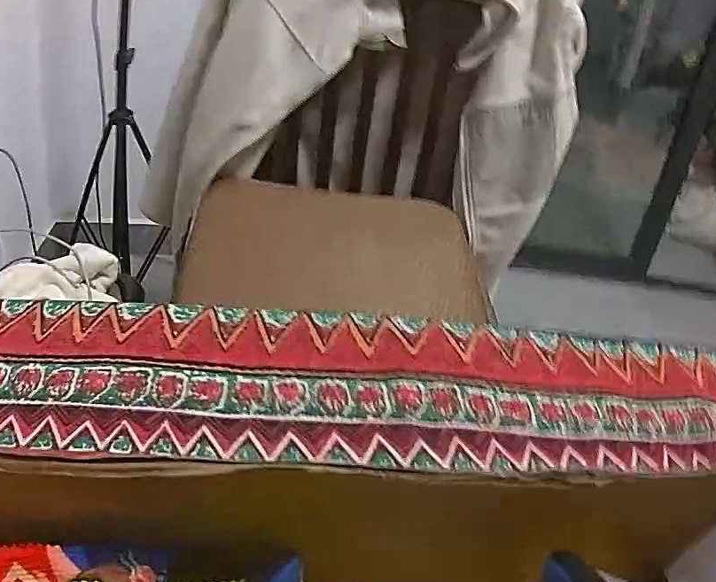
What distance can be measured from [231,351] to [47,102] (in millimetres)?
1465

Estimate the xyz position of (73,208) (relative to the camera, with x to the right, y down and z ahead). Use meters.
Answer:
(-0.738, -0.234, 1.608)

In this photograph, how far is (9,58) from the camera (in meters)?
1.240

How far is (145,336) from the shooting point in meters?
0.309

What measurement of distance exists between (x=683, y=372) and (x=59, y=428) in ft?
1.060

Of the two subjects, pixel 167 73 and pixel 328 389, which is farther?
pixel 167 73

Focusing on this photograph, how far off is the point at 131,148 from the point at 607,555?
1.448 meters

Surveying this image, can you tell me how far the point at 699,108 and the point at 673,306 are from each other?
2.029 feet

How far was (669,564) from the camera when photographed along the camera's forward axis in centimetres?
21.4

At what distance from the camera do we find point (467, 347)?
0.332 meters

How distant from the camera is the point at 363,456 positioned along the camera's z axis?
0.264 m

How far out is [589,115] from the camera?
6.476 feet

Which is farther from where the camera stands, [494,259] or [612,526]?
[494,259]

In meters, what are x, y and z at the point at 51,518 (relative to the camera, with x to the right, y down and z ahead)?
(-0.092, 0.062, 0.171)

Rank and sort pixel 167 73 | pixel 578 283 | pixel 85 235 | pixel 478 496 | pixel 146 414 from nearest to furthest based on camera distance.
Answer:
pixel 478 496 < pixel 146 414 < pixel 167 73 < pixel 85 235 < pixel 578 283

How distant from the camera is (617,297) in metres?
1.866

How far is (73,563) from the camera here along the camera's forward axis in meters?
0.168

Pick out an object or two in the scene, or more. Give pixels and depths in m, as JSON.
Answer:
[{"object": "beige jacket", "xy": [377, 35], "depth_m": 0.868}, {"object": "red patterned tablecloth", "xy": [430, 381], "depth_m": 0.308}, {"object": "cardboard snack box", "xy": [288, 514], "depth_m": 0.175}]
